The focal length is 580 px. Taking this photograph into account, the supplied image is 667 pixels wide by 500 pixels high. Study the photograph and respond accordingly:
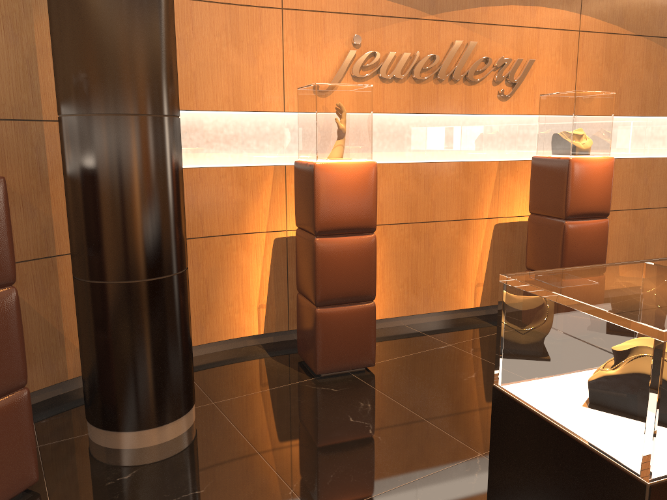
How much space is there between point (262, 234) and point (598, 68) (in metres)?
3.52

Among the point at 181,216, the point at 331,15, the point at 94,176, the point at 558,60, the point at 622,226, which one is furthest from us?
the point at 622,226

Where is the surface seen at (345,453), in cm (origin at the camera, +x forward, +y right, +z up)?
(308, 6, -109)

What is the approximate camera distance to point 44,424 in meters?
3.41

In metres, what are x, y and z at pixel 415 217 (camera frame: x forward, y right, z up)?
(4.98, 0.71, 0.28)

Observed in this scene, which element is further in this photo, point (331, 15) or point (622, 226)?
point (622, 226)

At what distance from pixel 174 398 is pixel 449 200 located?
2940mm

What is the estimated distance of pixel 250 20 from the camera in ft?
13.8

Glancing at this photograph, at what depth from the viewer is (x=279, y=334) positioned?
15.7ft

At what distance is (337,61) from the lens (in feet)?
14.7

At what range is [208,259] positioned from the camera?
4348 mm

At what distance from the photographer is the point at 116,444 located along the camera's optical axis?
313 centimetres

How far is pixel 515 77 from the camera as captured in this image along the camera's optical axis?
5.08m

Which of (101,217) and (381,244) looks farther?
(381,244)

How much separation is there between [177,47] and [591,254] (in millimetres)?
3543

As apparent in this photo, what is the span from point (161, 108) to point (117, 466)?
6.06 ft

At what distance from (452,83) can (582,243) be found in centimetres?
170

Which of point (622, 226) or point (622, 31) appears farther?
point (622, 226)

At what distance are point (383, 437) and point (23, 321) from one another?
2274 mm

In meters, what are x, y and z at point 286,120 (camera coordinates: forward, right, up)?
(4.44, -0.36, 0.99)

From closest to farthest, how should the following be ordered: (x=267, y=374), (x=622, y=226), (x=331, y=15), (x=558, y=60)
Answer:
(x=267, y=374), (x=331, y=15), (x=558, y=60), (x=622, y=226)

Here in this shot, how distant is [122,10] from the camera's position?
2.74 m

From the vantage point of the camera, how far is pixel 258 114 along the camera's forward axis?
4.35 m
